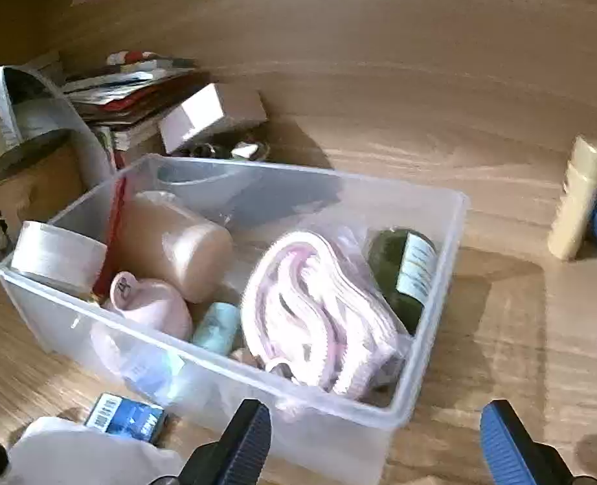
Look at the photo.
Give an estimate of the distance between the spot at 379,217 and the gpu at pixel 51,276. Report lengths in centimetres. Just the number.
not in the image

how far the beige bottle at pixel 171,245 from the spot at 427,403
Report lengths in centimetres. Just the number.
17.4

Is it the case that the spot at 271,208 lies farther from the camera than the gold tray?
not in view

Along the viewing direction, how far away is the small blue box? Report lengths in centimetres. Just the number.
19.1

